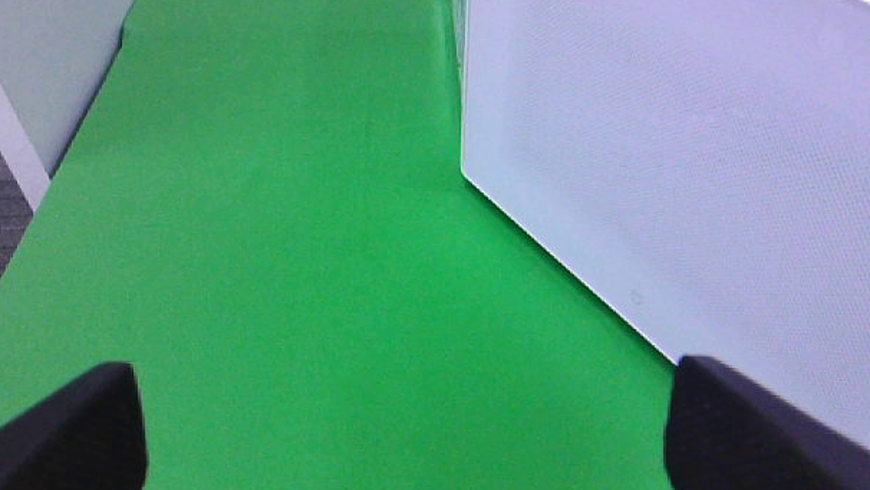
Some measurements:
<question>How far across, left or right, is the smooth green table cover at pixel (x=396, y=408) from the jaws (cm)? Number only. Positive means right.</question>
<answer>-0.3</answer>
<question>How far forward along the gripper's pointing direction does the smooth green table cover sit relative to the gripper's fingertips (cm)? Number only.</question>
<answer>26.3</answer>
